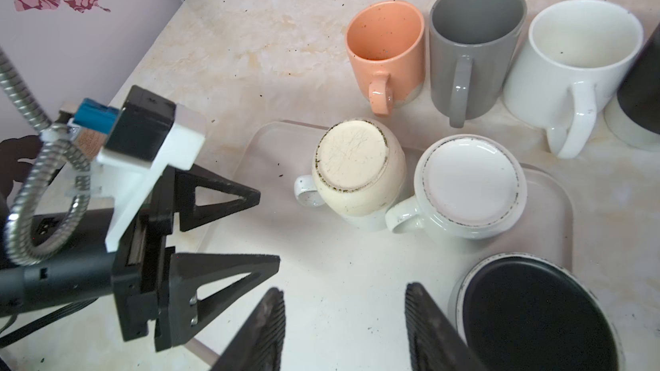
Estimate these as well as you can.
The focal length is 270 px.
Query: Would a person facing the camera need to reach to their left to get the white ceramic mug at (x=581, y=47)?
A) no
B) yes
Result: B
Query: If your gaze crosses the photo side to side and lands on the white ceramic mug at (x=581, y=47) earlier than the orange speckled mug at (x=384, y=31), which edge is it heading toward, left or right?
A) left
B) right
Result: A
